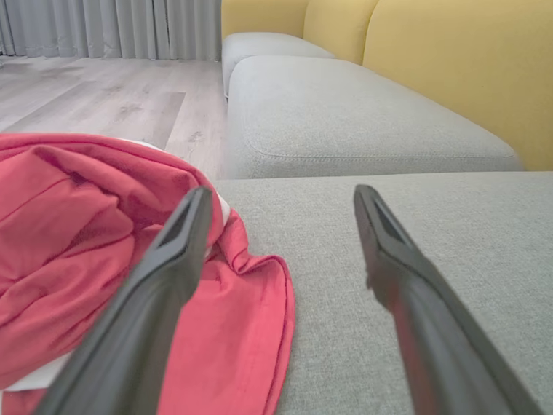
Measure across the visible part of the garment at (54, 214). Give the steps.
Physical size ≈ 12.3 cm
Opposite edges: (54, 134), (54, 360)
Size in pixels = 360 - 134 = 226 px
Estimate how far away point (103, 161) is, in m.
0.22
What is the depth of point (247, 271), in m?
0.25
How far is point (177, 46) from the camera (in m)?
3.37
